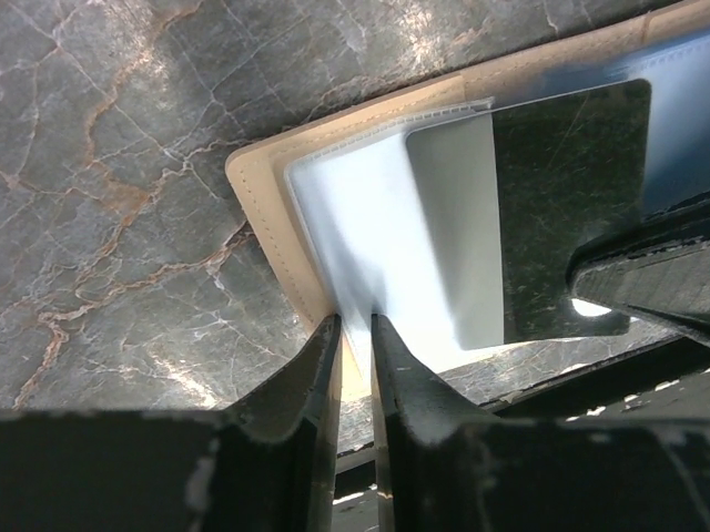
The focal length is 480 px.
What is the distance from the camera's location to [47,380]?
147 mm

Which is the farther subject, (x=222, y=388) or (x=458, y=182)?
(x=222, y=388)

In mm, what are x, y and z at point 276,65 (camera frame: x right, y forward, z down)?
(-17, 104, -43)

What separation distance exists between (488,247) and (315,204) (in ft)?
0.17

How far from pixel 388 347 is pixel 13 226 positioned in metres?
0.09

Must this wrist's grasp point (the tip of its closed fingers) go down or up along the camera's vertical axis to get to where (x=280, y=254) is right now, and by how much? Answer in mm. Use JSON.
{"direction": "up", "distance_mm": 22}

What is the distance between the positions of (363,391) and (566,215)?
9.4 centimetres

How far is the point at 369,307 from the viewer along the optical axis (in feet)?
0.49

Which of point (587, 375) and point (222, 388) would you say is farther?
point (587, 375)

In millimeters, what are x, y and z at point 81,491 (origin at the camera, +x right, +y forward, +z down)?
(-17, 30, 14)

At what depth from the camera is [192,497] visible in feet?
0.10

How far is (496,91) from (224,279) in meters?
0.09

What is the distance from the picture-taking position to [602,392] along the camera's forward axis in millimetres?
212

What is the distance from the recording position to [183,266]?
0.428 ft

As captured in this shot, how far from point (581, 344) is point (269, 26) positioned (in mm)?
157

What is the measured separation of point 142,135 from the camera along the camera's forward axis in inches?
4.24

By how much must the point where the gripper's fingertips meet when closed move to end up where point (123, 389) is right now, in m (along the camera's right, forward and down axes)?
(-0.075, 0.005, 0.021)

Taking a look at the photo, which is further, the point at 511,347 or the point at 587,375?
the point at 587,375

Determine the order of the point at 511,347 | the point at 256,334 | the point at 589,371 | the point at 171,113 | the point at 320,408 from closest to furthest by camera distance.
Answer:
the point at 320,408
the point at 171,113
the point at 256,334
the point at 511,347
the point at 589,371

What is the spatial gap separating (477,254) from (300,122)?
6.2 cm

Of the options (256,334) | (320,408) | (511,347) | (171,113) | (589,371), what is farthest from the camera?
(589,371)

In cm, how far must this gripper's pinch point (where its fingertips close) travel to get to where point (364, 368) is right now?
2.5

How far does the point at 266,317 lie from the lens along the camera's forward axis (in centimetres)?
14.7

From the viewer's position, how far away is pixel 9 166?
107 millimetres

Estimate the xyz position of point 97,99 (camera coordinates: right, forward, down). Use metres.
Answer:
(-0.054, 0.101, -0.035)

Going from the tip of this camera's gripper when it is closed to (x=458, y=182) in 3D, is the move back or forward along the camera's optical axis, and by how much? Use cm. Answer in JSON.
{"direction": "back", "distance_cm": 2.5}

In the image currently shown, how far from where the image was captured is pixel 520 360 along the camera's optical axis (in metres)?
0.18
